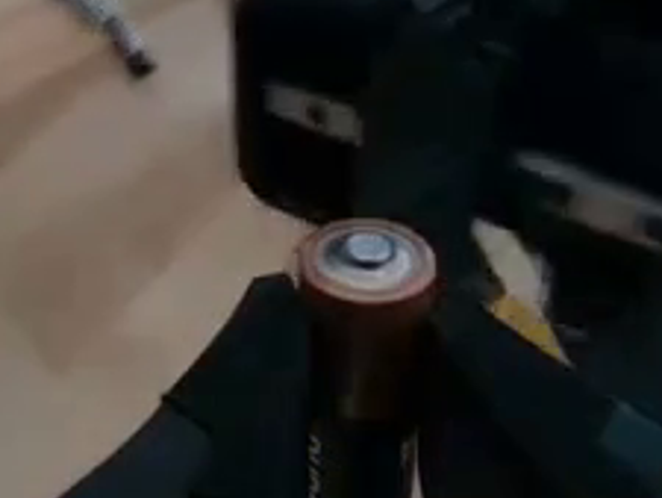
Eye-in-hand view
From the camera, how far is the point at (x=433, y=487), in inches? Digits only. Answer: 3.6
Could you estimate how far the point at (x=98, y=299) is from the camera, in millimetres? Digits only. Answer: 358
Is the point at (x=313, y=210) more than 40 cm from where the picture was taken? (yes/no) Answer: no
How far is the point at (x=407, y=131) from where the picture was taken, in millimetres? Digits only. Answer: 186
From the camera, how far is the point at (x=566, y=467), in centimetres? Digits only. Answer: 6.7
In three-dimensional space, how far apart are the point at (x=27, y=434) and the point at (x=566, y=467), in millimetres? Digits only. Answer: 274
